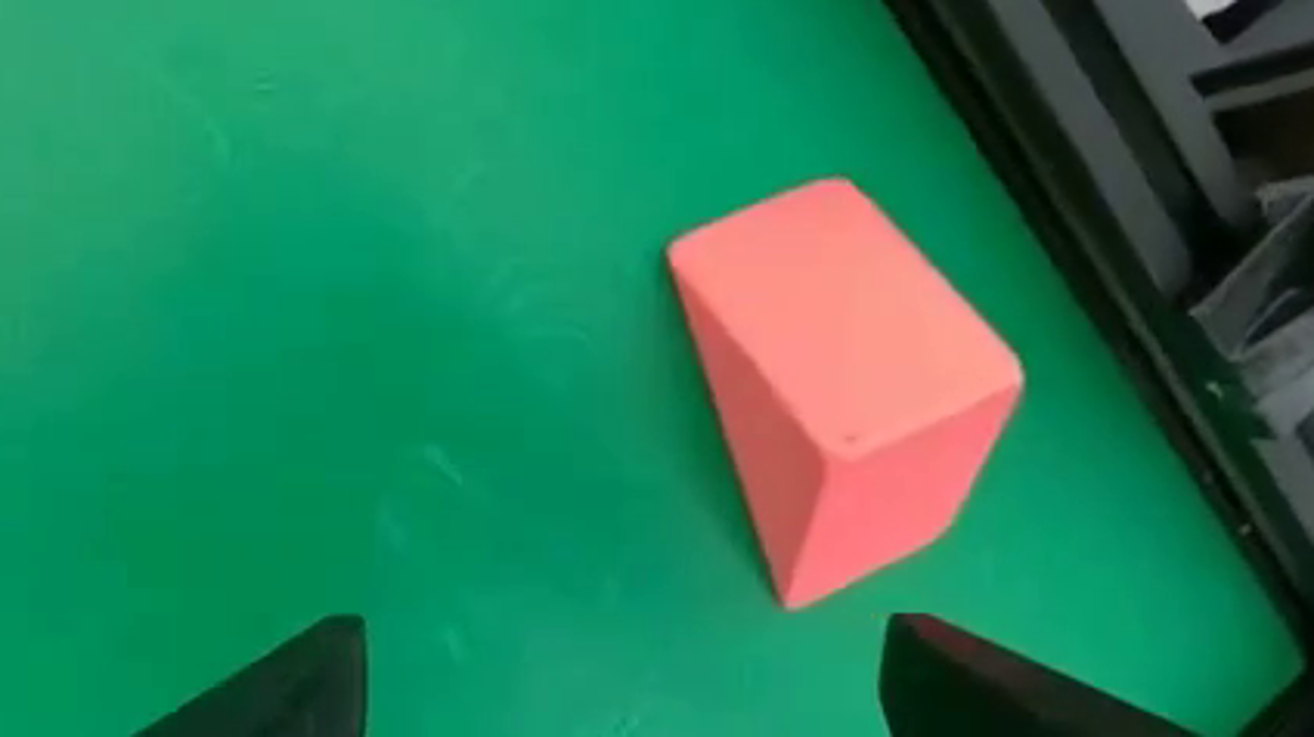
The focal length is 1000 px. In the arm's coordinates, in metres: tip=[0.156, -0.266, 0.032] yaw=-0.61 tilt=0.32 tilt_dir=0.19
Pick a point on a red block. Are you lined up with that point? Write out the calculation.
Red block: at (844, 385)
Spot straight below the gripper: (549, 581)
Offset right in the picture ~ 0.034 m
Offset up in the picture ~ 0.028 m
Picture right, in the arm's axes = (cos(yaw), sin(yaw)) = (cos(-0.61), sin(-0.61)) = (0.820, -0.573)
Picture up, in the arm's axes = (-sin(yaw), cos(yaw)) = (0.573, 0.820)
Move = offset right * picture right + offset up * picture up = 0.034 * (0.820, -0.573) + 0.028 * (0.573, 0.820) = (0.044, 0.003) m
Goal = tip + move = (0.156, -0.266) + (0.044, 0.003) = (0.200, -0.263) m
Distance to move = sqrt(0.044**2 + 0.003**2) = 0.044 m
Lined up (within 0.02 m)? 0.044 >= 0.02, so no
